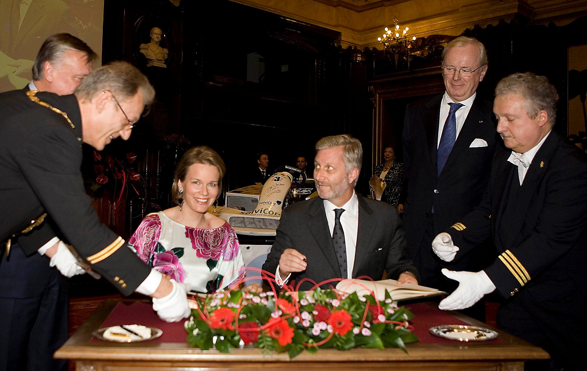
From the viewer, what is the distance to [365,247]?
236 cm

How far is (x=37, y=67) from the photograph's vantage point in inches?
94.2

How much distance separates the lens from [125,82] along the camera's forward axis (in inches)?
66.8

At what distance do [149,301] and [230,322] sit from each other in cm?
66

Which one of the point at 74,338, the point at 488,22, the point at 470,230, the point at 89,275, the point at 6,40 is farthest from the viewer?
the point at 488,22

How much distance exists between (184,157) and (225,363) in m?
1.40

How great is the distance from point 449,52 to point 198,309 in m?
1.92

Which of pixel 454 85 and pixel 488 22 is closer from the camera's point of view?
pixel 454 85

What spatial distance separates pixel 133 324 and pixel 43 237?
2.53 feet

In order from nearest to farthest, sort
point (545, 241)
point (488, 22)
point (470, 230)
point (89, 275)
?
point (545, 241), point (470, 230), point (89, 275), point (488, 22)

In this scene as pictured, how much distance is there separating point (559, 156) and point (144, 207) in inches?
203

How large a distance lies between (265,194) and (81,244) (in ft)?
8.16

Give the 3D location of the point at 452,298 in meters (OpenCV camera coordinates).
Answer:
(0.57, 0.41, 1.84)

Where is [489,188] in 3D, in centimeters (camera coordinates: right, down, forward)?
(91, 1, 237)

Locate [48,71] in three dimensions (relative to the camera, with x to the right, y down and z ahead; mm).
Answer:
(-1140, -532, 2377)

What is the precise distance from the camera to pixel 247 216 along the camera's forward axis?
11.6 feet

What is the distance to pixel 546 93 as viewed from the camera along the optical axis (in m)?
2.04

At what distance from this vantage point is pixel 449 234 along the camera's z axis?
2328 mm

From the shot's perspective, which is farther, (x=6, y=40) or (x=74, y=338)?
(x=6, y=40)

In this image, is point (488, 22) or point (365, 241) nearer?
point (365, 241)

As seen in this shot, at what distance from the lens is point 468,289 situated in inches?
72.8

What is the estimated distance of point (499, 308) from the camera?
2.15m

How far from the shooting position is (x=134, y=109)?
1738 millimetres
